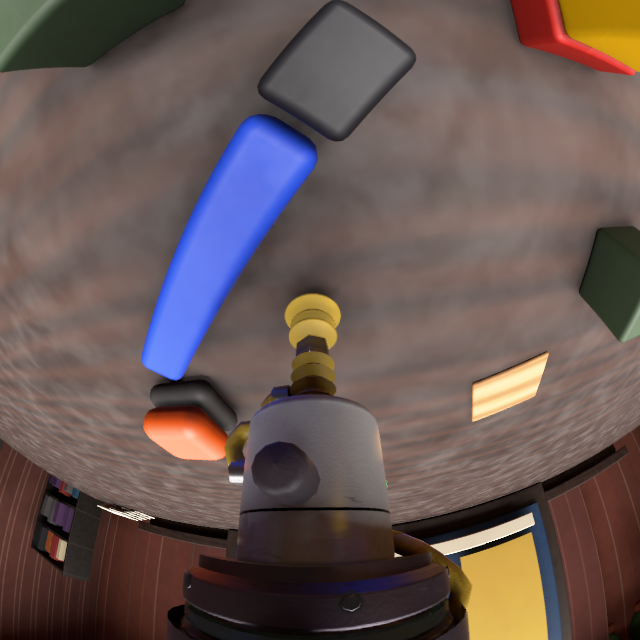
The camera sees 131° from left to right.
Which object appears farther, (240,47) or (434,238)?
(434,238)

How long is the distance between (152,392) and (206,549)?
3.474m

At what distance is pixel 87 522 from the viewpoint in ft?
5.178

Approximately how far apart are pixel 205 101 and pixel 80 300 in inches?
5.32

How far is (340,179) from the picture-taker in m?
0.095

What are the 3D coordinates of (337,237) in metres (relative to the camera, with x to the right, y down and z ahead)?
(0.007, -0.034, 0.111)

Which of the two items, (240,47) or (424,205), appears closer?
(240,47)

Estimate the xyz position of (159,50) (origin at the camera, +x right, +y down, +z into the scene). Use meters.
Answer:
(-0.058, -0.097, 0.054)

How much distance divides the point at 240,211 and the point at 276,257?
40 mm

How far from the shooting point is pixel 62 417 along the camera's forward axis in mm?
244

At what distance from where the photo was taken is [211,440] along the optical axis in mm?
155

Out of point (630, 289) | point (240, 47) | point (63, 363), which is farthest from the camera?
point (63, 363)

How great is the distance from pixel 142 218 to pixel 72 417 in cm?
31.9

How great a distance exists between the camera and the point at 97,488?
25.31 inches

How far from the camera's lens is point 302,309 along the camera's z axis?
11.7 centimetres

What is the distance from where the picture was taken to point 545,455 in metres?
0.398

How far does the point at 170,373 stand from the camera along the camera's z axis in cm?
12.7

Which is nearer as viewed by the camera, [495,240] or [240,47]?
[240,47]

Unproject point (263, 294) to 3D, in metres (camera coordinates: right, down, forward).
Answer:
(-0.027, -0.012, 0.129)

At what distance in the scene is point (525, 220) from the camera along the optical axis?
0.102m

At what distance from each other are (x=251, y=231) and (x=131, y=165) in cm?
6.6

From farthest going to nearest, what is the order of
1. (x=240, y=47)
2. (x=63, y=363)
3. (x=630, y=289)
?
(x=63, y=363) → (x=630, y=289) → (x=240, y=47)

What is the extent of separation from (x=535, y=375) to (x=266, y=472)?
0.758 feet
